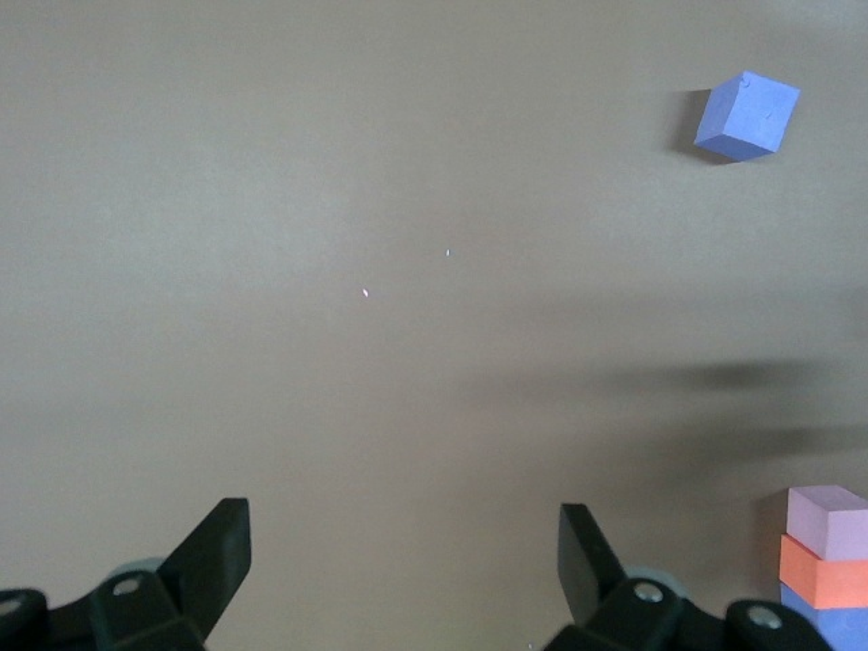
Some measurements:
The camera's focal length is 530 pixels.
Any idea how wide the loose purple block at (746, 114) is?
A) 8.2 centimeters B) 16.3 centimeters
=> A)
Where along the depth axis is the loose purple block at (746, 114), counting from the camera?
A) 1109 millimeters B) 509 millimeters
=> B)
